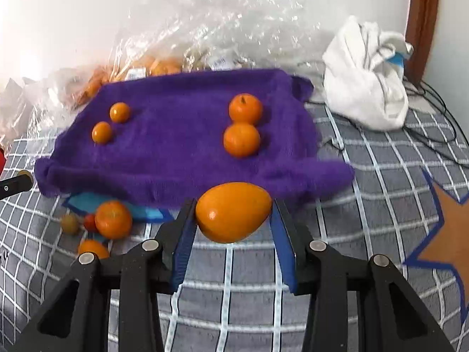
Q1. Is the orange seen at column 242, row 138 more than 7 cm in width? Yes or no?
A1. No.

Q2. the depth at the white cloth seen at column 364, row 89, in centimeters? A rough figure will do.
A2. 22

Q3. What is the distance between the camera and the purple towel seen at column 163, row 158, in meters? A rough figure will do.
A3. 0.26

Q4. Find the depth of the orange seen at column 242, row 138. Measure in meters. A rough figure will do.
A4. 0.23

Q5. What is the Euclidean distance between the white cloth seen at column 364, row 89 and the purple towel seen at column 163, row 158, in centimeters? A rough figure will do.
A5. 26

